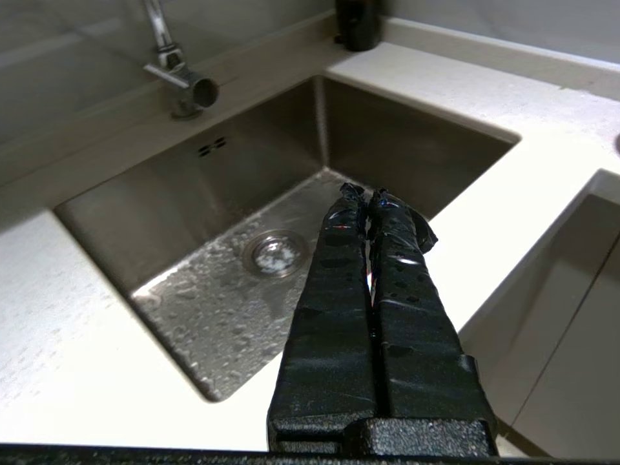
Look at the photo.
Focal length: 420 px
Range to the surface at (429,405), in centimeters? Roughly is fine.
Approx. 7 cm.
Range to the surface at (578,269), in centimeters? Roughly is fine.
Approx. 58 cm.
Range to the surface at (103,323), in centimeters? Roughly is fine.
Approx. 41 cm.
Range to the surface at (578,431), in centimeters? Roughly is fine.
Approx. 78 cm.
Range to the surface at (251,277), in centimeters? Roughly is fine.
Approx. 71 cm.
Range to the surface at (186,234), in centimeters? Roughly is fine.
Approx. 73 cm.
